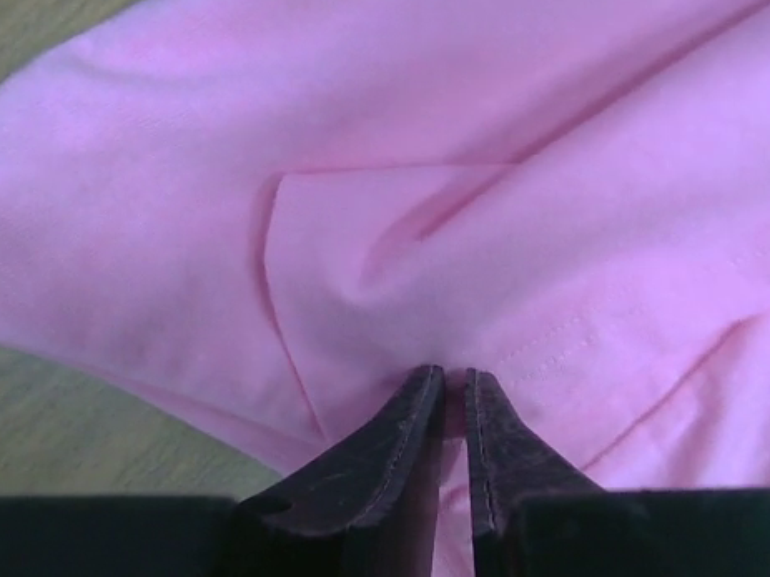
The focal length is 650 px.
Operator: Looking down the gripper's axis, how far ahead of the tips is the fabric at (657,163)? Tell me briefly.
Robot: The along-axis distance from the fingertips to the fabric at (657,163) works out to 0.031 m.
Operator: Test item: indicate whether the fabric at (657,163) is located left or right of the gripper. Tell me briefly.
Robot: Relative to my fingers, the fabric at (657,163) is on my right.
